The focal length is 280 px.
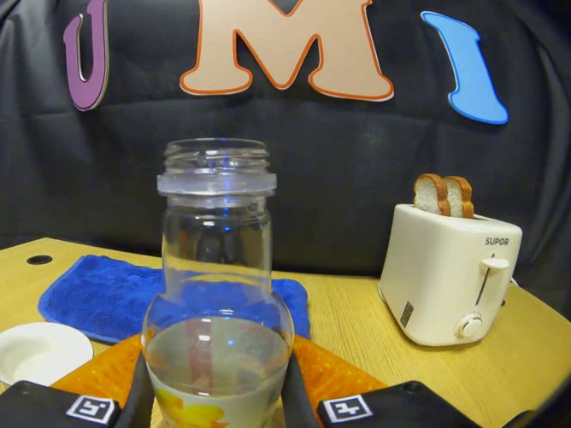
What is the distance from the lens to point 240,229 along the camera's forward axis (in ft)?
0.287

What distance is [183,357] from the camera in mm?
81

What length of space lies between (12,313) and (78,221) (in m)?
0.344

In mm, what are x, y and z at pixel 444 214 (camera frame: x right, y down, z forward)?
(209, 1, 312)

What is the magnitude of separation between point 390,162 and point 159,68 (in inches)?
18.98

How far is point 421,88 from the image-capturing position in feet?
1.390

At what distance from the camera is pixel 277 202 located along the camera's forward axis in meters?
0.492

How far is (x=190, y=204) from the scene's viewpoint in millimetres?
84

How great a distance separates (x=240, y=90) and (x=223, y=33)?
0.146 m

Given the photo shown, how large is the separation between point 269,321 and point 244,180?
62 mm

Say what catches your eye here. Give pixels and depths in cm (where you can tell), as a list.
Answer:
- blue cloth [100,296]: 26.6 cm
- cream toaster [448,279]: 25.6 cm
- teacup [36,354]
- water bottle [218,303]

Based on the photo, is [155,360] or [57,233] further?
[57,233]

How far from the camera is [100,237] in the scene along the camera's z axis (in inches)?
20.19

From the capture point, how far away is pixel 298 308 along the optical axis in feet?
1.053

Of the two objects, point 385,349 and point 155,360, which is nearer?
point 155,360

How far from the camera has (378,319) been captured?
0.364 meters

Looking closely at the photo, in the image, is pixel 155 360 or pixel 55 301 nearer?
pixel 155 360

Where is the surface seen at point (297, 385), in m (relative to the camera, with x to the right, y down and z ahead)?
(0.010, 0.079, 0.091)
